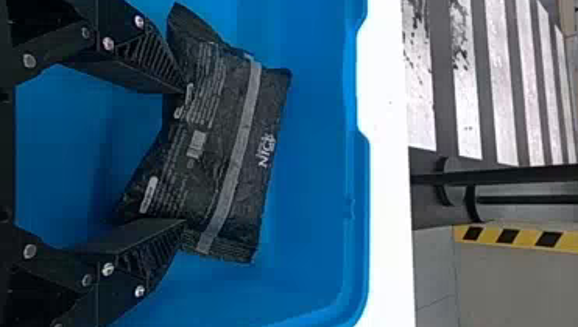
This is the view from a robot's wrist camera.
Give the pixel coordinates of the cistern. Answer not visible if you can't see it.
not visible
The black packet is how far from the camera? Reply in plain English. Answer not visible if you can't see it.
Depth: 0.19m.
